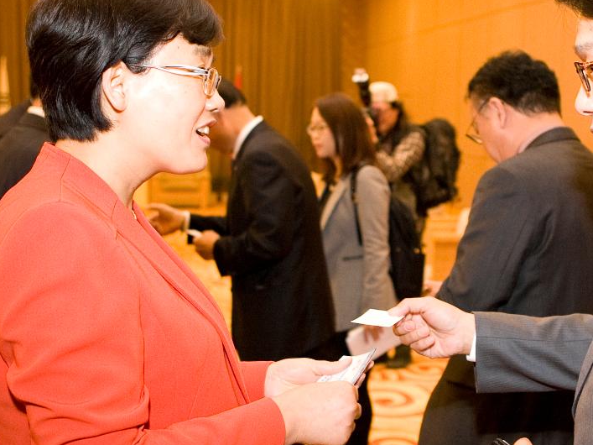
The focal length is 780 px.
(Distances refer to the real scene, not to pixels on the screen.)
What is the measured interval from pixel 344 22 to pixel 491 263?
505 inches

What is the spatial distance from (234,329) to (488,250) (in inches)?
54.2

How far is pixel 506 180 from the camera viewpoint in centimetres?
205

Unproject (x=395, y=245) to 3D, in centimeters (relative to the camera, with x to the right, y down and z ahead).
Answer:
(48, 11, 374)

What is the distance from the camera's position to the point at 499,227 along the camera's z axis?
80.1 inches

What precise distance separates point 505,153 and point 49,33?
1500 millimetres

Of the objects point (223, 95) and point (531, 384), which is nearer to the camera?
point (531, 384)

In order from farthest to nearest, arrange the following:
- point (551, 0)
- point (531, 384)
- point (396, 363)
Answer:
point (551, 0)
point (396, 363)
point (531, 384)

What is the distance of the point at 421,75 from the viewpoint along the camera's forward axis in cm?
1180

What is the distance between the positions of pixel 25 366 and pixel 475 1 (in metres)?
9.91

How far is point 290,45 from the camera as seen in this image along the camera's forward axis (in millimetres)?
13844

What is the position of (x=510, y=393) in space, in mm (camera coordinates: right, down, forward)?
(570, 457, 2031)

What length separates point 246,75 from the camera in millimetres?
13801

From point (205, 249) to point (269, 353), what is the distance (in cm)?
53

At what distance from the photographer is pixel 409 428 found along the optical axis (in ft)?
13.7

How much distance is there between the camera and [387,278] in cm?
353

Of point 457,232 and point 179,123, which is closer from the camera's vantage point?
point 179,123

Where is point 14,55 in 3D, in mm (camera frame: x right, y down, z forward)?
(-4504, -2687, 13287)

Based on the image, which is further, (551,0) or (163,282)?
(551,0)

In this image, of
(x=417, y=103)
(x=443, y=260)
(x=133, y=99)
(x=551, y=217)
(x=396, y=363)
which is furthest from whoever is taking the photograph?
(x=417, y=103)

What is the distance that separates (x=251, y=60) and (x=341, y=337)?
1102cm

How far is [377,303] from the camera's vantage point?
3.43 m

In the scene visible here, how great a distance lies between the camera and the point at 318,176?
9.94m
